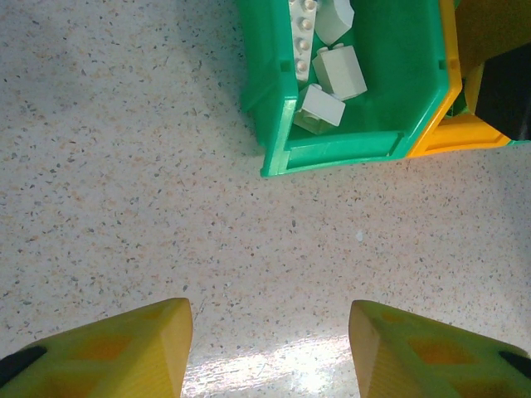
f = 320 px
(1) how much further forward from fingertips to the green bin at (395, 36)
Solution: Approx. 0.194 meters.
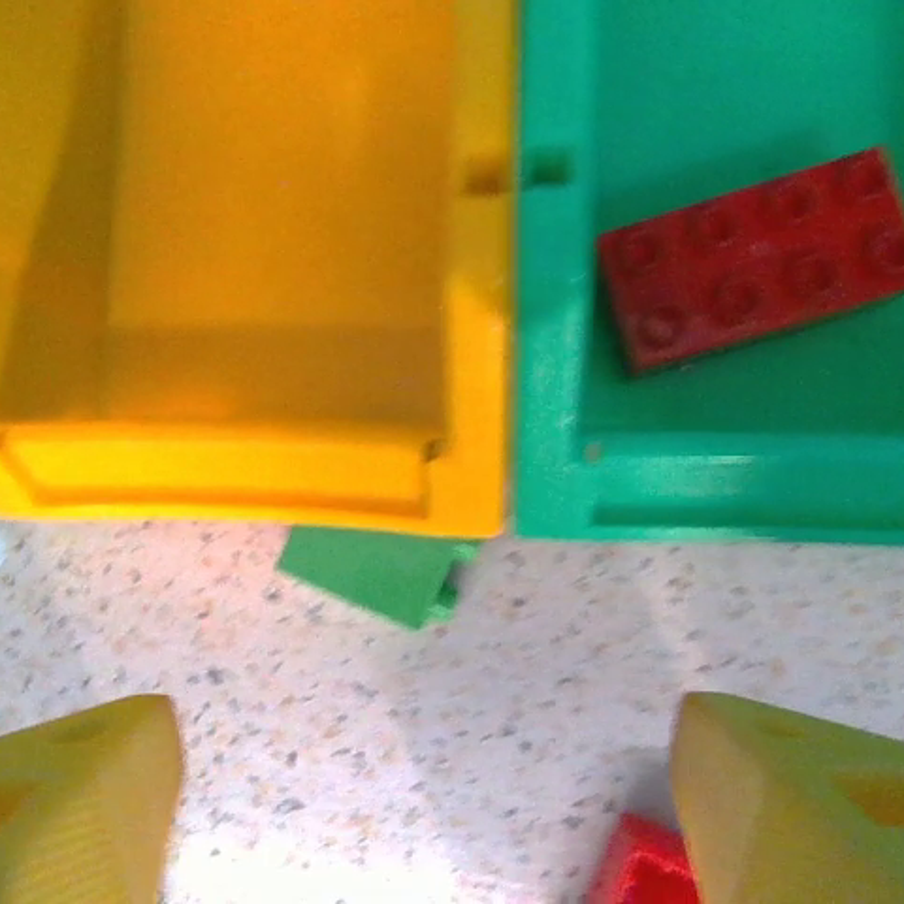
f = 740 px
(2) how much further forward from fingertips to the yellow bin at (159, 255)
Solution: Approx. 0.133 meters.
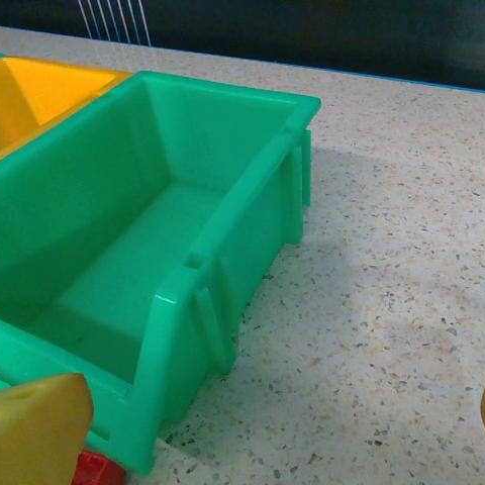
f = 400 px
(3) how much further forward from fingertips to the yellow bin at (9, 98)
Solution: Approx. 0.232 meters.
